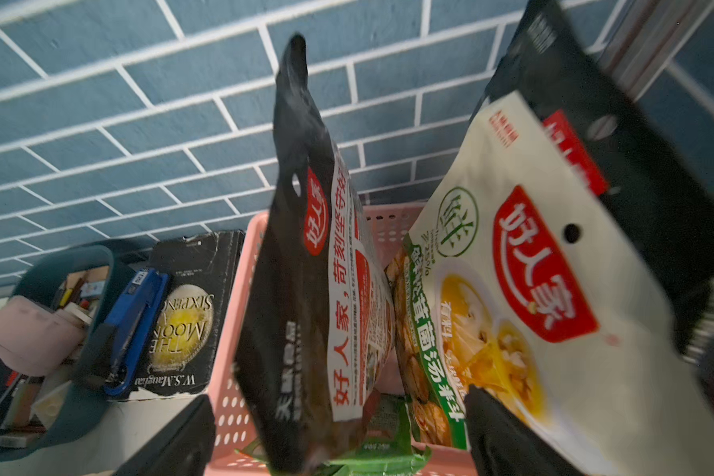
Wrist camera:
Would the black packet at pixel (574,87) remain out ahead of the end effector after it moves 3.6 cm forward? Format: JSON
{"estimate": true}
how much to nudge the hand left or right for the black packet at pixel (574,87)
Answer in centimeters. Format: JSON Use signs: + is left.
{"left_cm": -11.4}
